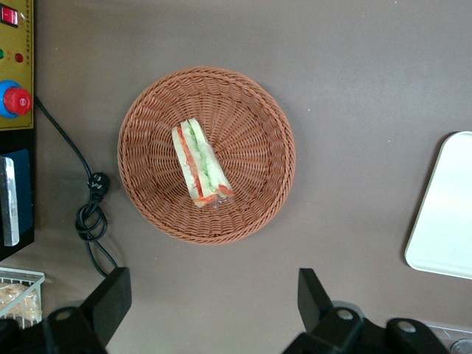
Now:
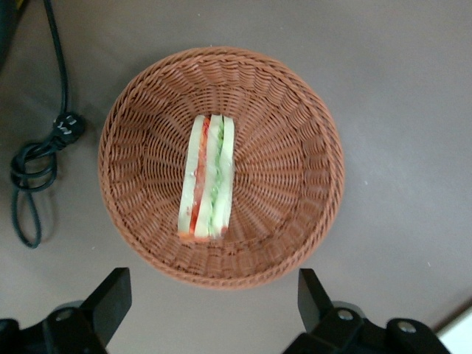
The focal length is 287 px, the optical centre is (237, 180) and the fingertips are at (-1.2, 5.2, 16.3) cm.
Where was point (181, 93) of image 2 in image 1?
[155, 121]
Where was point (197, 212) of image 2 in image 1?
[199, 184]
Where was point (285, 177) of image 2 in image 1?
[250, 137]
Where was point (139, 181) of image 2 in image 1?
[159, 193]
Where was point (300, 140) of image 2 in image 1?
[246, 107]
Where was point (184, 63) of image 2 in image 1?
[145, 101]
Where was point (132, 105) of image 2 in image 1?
[128, 145]
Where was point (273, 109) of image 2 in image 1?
[217, 97]
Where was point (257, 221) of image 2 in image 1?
[250, 177]
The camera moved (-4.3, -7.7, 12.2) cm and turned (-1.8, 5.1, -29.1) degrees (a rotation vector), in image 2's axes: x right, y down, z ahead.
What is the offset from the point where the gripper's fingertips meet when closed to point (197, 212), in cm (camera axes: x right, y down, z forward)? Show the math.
Same point in image 1: (199, 184)
Lens distortion: small
With the camera's turn undone = (199, 184) rotated by (1.8, -5.1, 29.1) degrees = (179, 150)
Parallax in y = 150 − 212 = -62 px
Pixels from centre = 150 − 180 = -30 px
Depth = (focal length × move down − pixels from centre × move ahead) / parallax = (287 × (-7.7) − (-30) × 12.2) / (-62) = (-2209.9 − (-366)) / (-62) = -1843.9 / (-62) = 29.7 cm
Right of the camera = (x − centre x) × depth / focal length = (197 − 237) × 29.7 / 287 = -4.1 cm
Down from the camera = (y − centre y) × depth / focal length = (212 − 180) × 29.7 / 287 = 3.3 cm
From the fingertips = (right, down, depth) − fingertips = (-4.1, 3.3, 29.7) − (-1.2, 5.2, 16.3) = (-2.9, -1.9, 13.4) cm
Between the fingers? no
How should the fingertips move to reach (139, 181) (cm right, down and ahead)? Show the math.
Same point in image 1: (159, 193)
Lens distortion: small
With the camera's turn undone = (159, 193) rotated by (1.8, -5.1, 29.1) degrees = (138, 137)
Parallax in y = 137 − 181 = -44 px
Pixels from centre = 137 − 180 = -43 px
Depth = (focal length × move down − pixels from centre × move ahead) / parallax = (287 × (-7.7) − (-43) × 12.2) / (-44) = (-2209.9 − (-524.6)) / (-44) = -1685.3 / (-44) = 38.3 cm
Right of the camera ≈ -13.2 cm
Down from the camera ≈ 0.0 cm
From the fingertips = (right, down, depth) − fingertips = (-13.2, 0.0, 38.3) − (-1.2, 5.2, 16.3) = (-12.0, -5.2, 22.0) cm
Between the fingers? no
